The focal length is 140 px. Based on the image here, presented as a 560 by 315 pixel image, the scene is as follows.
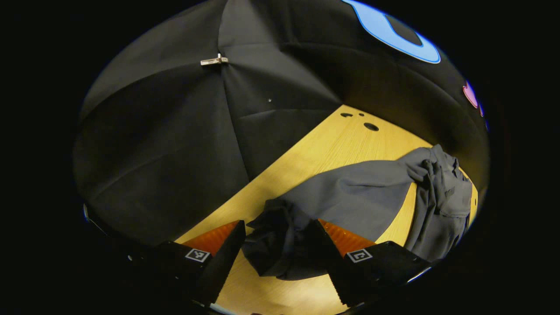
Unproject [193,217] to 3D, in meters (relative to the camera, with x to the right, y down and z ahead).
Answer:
(-0.408, 0.300, 0.518)

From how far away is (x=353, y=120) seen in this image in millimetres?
400

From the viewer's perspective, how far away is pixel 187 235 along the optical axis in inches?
5.42

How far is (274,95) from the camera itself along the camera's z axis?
0.493 meters

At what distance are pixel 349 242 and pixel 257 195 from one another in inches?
5.69

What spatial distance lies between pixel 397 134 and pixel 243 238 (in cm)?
52.7

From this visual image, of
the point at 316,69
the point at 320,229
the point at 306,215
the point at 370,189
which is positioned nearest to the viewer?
the point at 320,229

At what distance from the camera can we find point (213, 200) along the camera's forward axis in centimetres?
57.0

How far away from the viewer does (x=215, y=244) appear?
8.5 centimetres

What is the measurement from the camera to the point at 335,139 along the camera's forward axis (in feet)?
1.039

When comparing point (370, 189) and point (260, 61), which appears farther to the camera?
point (260, 61)

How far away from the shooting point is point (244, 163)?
612mm

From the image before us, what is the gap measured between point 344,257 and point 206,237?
115 mm

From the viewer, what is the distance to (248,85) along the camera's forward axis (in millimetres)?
439

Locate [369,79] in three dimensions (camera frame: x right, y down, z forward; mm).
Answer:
(300, -311, 321)

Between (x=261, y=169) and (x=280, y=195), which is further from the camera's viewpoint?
(x=261, y=169)

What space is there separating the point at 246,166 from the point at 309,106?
1.325ft

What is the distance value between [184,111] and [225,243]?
453 millimetres

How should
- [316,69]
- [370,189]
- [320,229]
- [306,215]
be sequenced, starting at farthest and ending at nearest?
[316,69], [370,189], [306,215], [320,229]

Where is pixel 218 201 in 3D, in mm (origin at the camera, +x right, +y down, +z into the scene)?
(-291, 214, 591)

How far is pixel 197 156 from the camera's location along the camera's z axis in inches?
17.88

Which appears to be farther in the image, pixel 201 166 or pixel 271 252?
pixel 201 166

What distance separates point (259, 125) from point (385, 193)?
500mm
